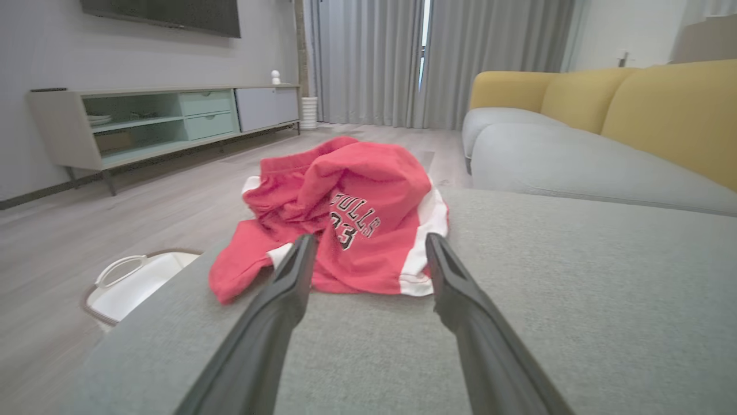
Operator: What's the camera's distance to the garment near (351, 219)?
Robot: 0.9 ft
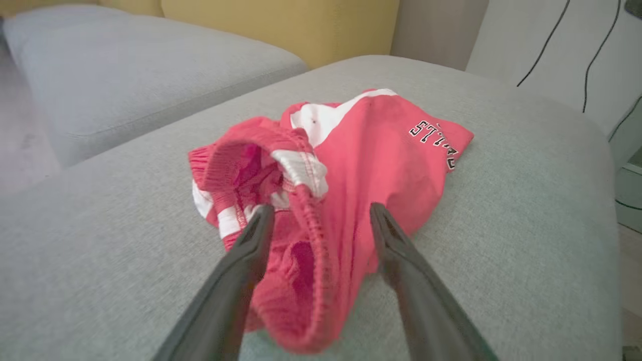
Operator: What's the camera's distance to the bunched waistband near (306, 210)?
Robot: 0.3 ft
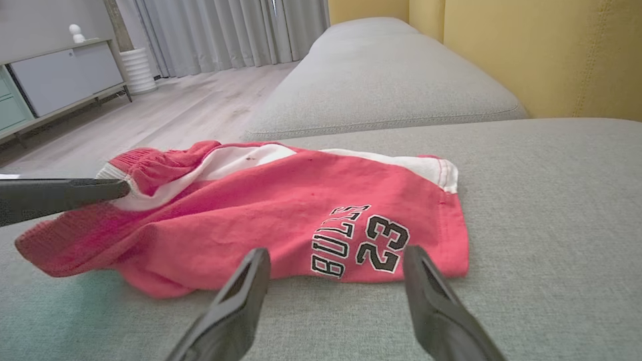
Operator: What's the camera's distance to the surface at (75, 22)?
Robot: 9.3 ft
